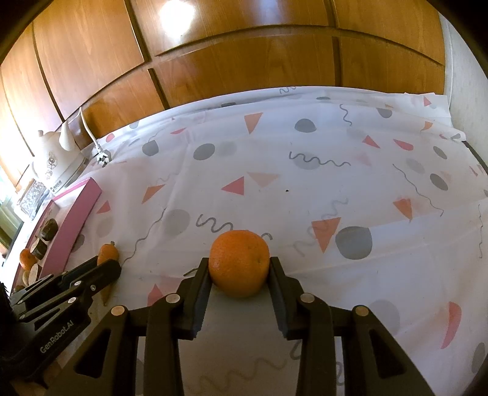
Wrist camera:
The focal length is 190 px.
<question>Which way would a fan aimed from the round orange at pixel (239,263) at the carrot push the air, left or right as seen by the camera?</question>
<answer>left</answer>
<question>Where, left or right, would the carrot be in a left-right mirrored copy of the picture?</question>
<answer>right</answer>
